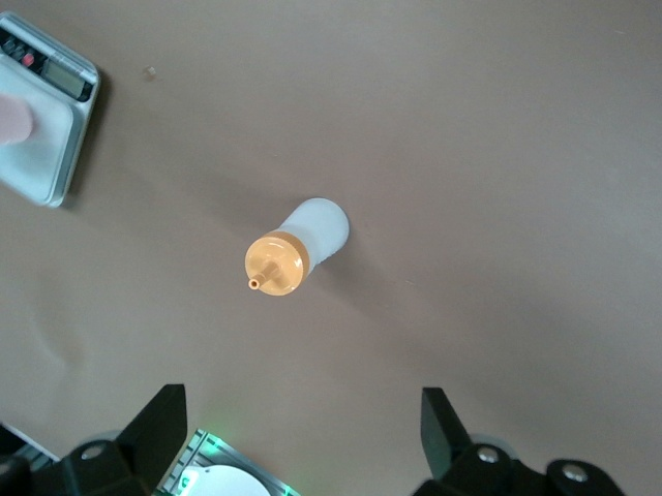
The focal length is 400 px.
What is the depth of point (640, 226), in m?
0.408
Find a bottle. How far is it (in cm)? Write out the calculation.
Location: (283, 257)
Edge pixels: (279, 227), (313, 269)
Span in the image = √((313 − 279)² + (269 − 227)²) = 54 px
Real span ≈ 4.8 cm
Distance = focal length × real span / span in the image = 400 × 4.8 / 54 = 35.6 cm
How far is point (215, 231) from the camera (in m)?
0.522
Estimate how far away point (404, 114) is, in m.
0.430
